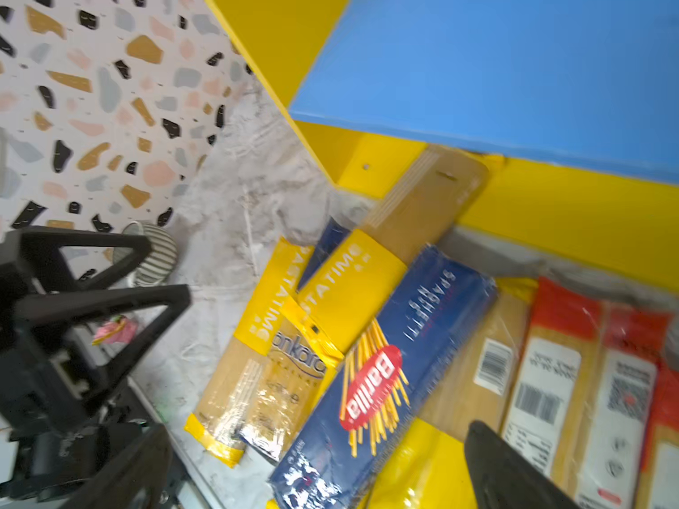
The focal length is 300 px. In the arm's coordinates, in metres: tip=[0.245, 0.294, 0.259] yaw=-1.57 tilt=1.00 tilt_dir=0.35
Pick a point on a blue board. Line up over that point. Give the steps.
Blue board: pixel (603, 86)
Going straight down, the gripper lands at: (430, 424)
Error right in the picture: about 0.151 m
Error up in the picture: about 0.177 m
Picture right, in the arm's axes = (cos(yaw), sin(yaw)) = (cos(-1.57), sin(-1.57)) = (0.001, -1.000)
Picture up, in the arm's axes = (-sin(yaw), cos(yaw)) = (1.000, 0.001)
Move = error right * picture right + error up * picture up = 0.151 * (0.001, -1.000) + 0.177 * (1.000, 0.001) = (0.177, -0.151) m
Goal = tip + move = (0.245, 0.294) + (0.177, -0.151) = (0.422, 0.143) m
Length of the move = sqrt(0.177^2 + (-0.151)^2) = 0.233 m
Already lined up (within 0.02 m)? 0.233 >= 0.02, so no
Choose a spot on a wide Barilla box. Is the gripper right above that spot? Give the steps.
Wide Barilla box: pixel (400, 355)
Going straight down, the gripper lands at: (430, 424)
Error right in the picture: about -0.013 m
Error up in the picture: about 0.053 m
Picture right, in the arm's axes = (cos(yaw), sin(yaw)) = (cos(-1.57), sin(-1.57)) = (0.001, -1.000)
Picture up, in the arm's axes = (-sin(yaw), cos(yaw)) = (1.000, 0.001)
Move = error right * picture right + error up * picture up = -0.013 * (0.001, -1.000) + 0.053 * (1.000, 0.001) = (0.053, 0.013) m
Goal = tip + move = (0.245, 0.294) + (0.053, 0.013) = (0.298, 0.307) m
Length of the move = sqrt(0.053^2 + 0.013^2) = 0.055 m
Lined up (within 0.02 m)? 0.055 >= 0.02, so no
